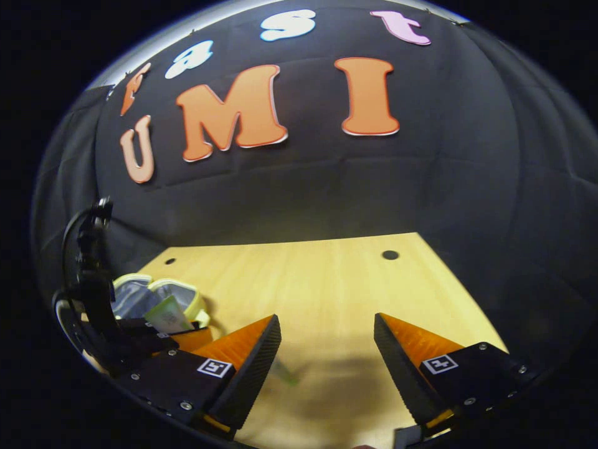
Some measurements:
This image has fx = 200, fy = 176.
Say whether the surface at (x=287, y=346) sits closer to the lens than the surface at (x=170, y=264) does. Return JSON. Answer: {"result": true}
Are the camera and the surface at (x=227, y=275) less than 300 mm apart? Return JSON. Answer: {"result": false}
Estimate the extra distance from the camera to the surface at (x=398, y=131) compared with the surface at (x=346, y=358). Measure in millimetres. A rough figure will do. Return JSON. Answer: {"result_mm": 206}
Distance of the surface at (x=319, y=82) from the lens? Measure in millimetres. A rough figure will do. Return JSON. Answer: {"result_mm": 414}
Camera-to-surface at (x=412, y=138) range? Measure in millimetres. A rough figure will do. Return JSON. Answer: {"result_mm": 464}
I'd like to know the distance between the surface at (x=412, y=138) and the surface at (x=319, y=82). Measure in millimetres. A rough figure will do. Return JSON. Answer: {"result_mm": 326}
How far is the surface at (x=398, y=131) away from the surface at (x=346, y=358)? Measure in millimetres. A rough figure will do. Return JSON. Answer: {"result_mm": 632}
